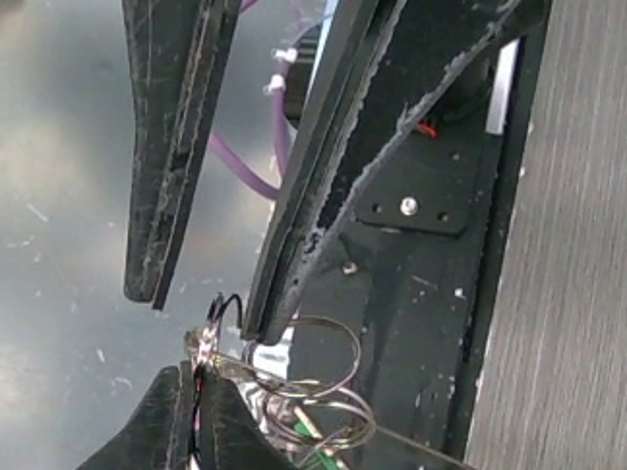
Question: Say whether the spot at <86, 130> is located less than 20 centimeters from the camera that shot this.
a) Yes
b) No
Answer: b

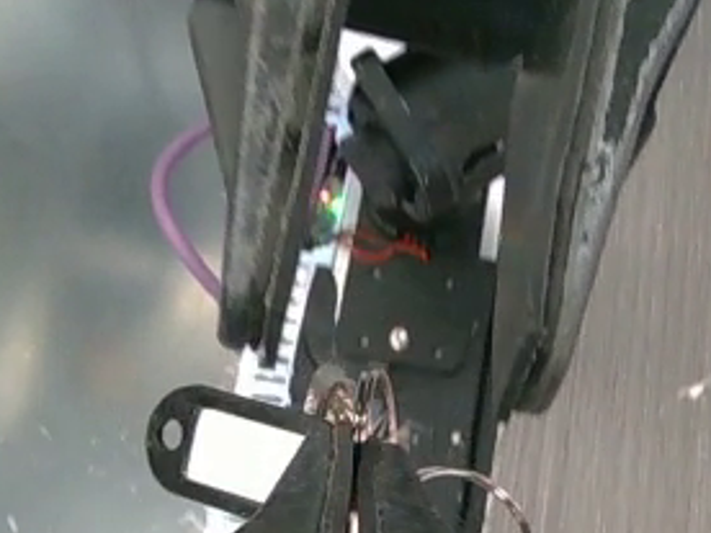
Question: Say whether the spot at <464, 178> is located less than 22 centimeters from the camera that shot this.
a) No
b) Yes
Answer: a

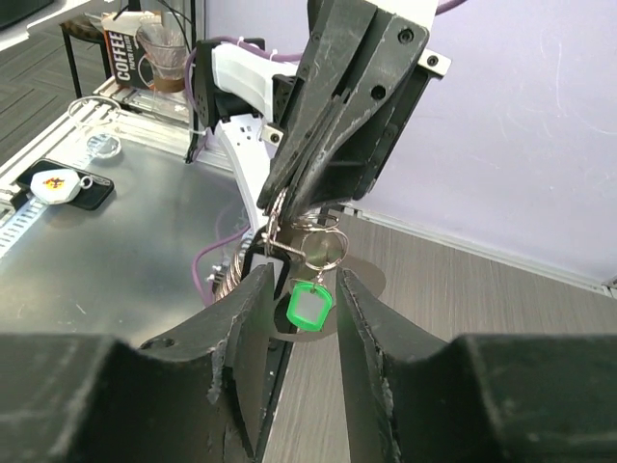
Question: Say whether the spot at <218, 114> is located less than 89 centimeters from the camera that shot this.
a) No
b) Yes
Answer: b

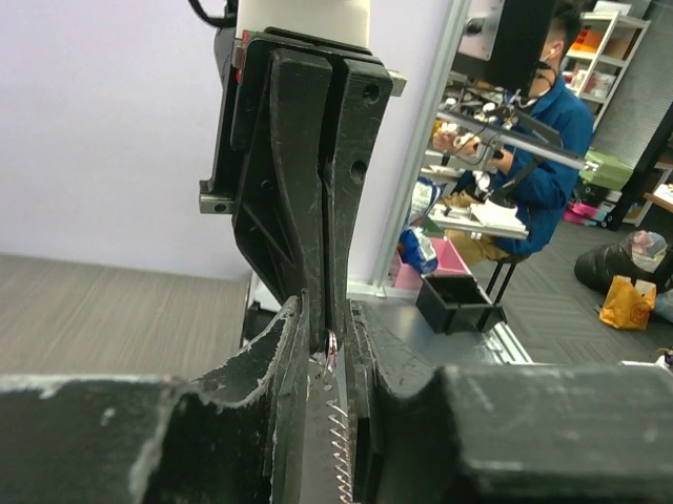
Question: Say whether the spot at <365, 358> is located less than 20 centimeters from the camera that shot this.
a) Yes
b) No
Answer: a

